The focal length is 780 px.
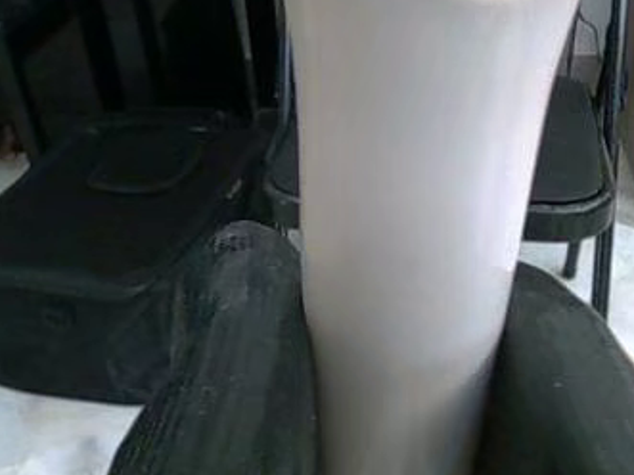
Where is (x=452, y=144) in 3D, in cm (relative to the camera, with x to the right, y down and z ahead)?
(1.1, -0.7, 6.3)

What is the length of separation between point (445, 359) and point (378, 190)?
19mm

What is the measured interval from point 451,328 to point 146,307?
92.8 cm

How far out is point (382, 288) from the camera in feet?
0.23

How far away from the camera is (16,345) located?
1074mm

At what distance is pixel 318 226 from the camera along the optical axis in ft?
0.23

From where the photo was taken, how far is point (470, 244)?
0.223ft

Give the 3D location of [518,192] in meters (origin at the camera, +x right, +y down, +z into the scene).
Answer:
(0.018, -0.004, 0.070)

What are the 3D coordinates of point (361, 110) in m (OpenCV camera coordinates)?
(0.004, -0.010, 0.063)

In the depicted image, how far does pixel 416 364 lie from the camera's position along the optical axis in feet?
0.24

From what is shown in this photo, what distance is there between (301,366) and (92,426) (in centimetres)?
107.5

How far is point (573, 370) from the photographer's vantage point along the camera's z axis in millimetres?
71

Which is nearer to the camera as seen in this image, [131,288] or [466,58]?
[466,58]

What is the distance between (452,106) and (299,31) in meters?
0.01

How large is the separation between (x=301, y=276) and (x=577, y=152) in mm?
818

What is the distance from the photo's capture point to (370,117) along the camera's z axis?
0.06m

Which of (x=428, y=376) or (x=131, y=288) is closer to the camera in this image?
(x=428, y=376)

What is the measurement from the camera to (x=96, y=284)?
3.103 feet

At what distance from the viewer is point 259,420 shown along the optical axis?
0.211 feet

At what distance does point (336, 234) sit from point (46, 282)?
95.5 centimetres

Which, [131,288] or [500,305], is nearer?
[500,305]
